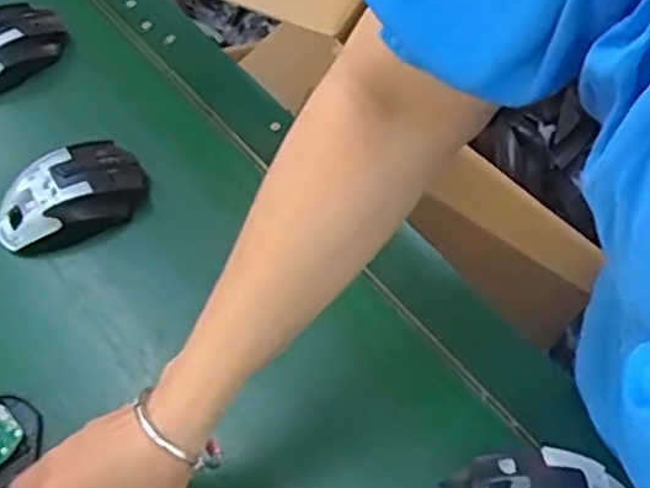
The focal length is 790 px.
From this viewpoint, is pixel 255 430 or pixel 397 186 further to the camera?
pixel 255 430

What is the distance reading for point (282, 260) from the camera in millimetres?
415

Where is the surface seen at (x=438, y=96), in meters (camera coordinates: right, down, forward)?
(0.056, -0.073, 0.390)

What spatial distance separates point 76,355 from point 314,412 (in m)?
0.17

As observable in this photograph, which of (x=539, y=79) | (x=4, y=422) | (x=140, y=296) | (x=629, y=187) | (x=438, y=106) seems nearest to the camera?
(x=629, y=187)

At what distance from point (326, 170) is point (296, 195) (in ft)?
0.07

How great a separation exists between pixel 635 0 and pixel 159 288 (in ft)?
1.47

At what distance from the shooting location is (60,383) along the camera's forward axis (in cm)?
56.1

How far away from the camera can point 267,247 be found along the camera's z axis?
0.41 m

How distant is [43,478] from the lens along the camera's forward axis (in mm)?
429

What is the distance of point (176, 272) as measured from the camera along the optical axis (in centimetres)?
60.2

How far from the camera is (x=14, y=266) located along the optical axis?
62.6 centimetres

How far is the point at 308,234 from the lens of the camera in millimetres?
414

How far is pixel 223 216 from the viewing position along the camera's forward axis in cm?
62.7

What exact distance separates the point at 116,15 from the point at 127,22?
14mm

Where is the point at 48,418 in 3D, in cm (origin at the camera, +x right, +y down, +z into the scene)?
(-18.5, 11.7, 54.6)

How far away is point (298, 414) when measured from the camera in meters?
0.55

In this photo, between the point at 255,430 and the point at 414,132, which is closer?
the point at 414,132

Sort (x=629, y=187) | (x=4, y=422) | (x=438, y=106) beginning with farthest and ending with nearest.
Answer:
(x=4, y=422), (x=438, y=106), (x=629, y=187)

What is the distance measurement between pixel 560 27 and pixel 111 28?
0.59 m

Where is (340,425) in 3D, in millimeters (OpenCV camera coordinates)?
(11, 128, 558)

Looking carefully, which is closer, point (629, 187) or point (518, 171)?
point (629, 187)

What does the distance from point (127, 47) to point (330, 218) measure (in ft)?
1.36
